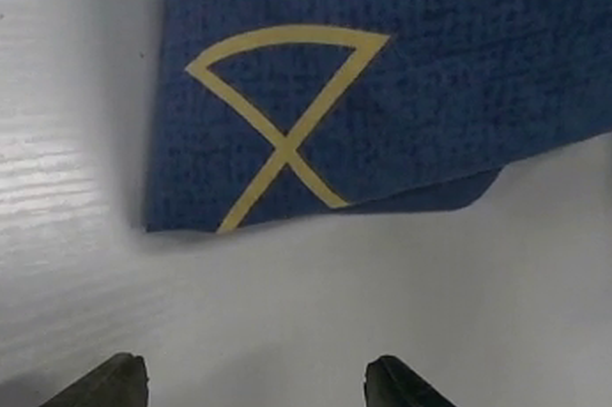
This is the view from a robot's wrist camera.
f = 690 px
### Depth reading at the cloth @ [395, 29]?
1: 14.8 cm 2: 31.8 cm
1

### Relative to my fingertips, how far to the side is the cloth @ [395, 29]?
1: 3.0 cm right 2: 3.0 cm left
1

